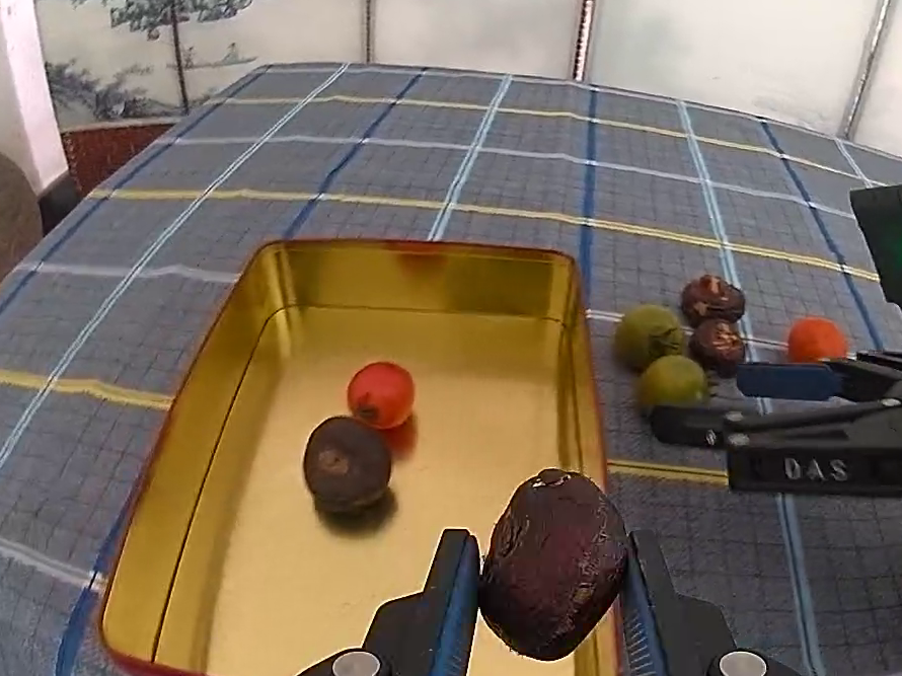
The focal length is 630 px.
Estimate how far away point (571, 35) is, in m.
0.940
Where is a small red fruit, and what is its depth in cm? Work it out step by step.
Position in the image: (381, 394)
Opposite edges: (347, 398), (415, 398)
Apparent size = 415 − 347 = 68 px
True size ≈ 3.1 cm
Depth = focal length × true size ÷ apparent size = 630 × 3.1 ÷ 68 = 28.7 cm
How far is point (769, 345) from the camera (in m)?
0.371
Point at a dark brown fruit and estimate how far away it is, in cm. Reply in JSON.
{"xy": [348, 462], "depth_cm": 24.8}
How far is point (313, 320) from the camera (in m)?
0.340
